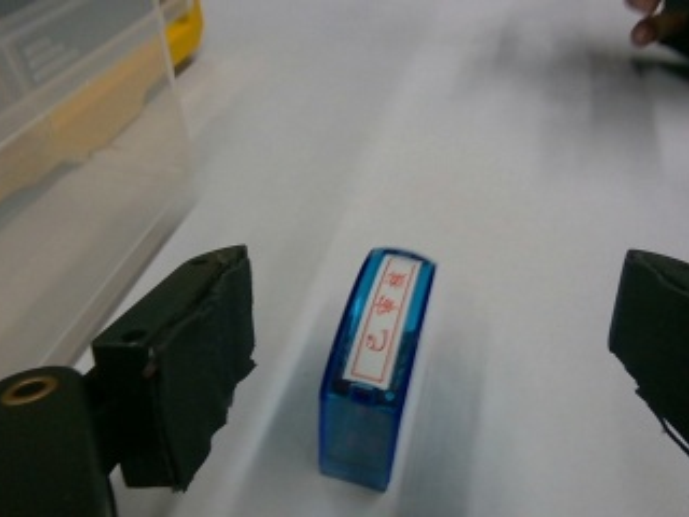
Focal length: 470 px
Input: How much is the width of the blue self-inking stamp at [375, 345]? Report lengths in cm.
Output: Approx. 1.8 cm
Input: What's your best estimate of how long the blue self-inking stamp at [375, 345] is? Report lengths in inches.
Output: Approx. 2.7 in
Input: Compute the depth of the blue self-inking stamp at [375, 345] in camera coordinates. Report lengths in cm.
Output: Approx. 10.7 cm
